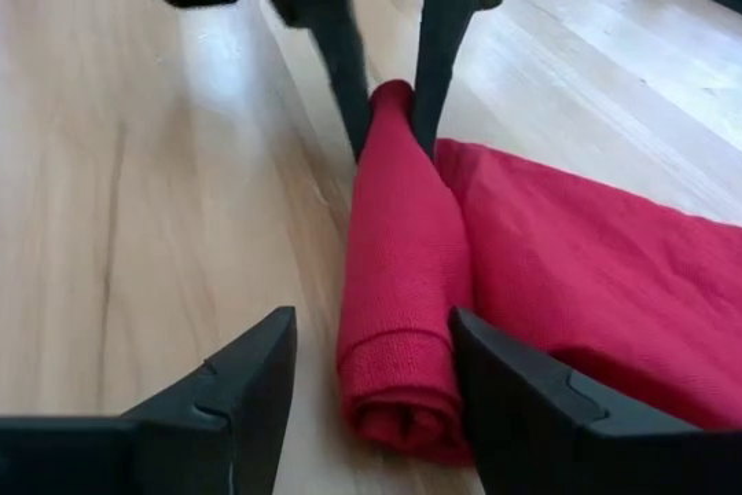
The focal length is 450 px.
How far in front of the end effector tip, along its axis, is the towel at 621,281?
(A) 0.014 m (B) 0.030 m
(B)
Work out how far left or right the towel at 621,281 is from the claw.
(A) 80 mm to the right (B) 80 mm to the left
(A)
